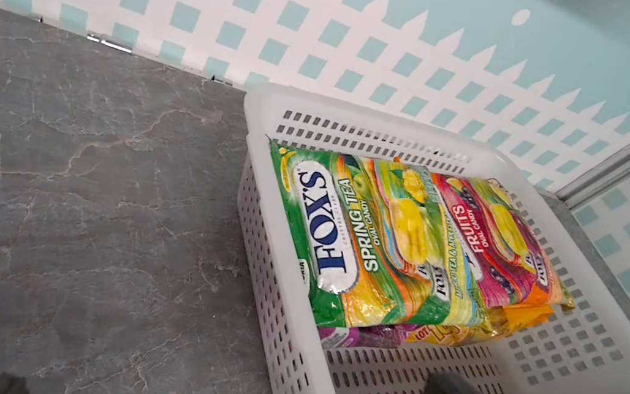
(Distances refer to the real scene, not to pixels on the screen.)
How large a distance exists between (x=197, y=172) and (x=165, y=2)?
200 millimetres

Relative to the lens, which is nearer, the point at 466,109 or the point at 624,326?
the point at 624,326

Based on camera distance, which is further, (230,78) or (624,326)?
(230,78)

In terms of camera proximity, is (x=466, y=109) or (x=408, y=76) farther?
(x=466, y=109)

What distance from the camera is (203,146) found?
0.408 metres

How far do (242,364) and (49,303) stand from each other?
0.143 m

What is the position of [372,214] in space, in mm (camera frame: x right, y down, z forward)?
(39, 11, 328)

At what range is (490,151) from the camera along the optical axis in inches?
19.94

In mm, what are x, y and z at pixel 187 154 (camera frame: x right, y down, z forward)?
(-127, -39, 389)

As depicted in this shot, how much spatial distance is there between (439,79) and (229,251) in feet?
1.366

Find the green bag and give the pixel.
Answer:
(333, 231)

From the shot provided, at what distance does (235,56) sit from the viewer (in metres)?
0.511

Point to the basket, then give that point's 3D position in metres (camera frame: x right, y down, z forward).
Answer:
[288,372], at (-0.019, 0.102, 0.269)

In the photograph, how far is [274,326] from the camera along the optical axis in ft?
0.957

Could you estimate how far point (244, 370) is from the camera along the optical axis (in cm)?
30.6

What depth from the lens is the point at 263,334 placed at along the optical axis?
0.317 m

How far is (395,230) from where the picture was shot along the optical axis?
1.093ft

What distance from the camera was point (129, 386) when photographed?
25.1 centimetres

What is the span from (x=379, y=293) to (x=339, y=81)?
35.8cm
